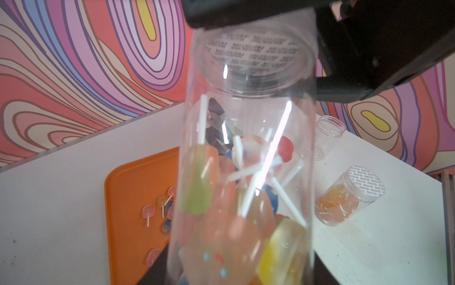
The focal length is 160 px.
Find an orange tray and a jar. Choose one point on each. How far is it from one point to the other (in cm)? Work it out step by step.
Orange tray: pixel (139, 180), depth ≈ 33.9 cm
Jar: pixel (357, 188), depth ≈ 24.6 cm
Offset in the image plane ≈ 38.9 cm
Depth offset = 33.9 - 24.6 = 9.3 cm
Distance = √(offset in the image plane² + depth offset²) = √(38.9² + 9.3²) = 40.0 cm
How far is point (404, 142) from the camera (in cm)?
50.3
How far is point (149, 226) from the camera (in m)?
0.28
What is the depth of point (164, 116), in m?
0.50
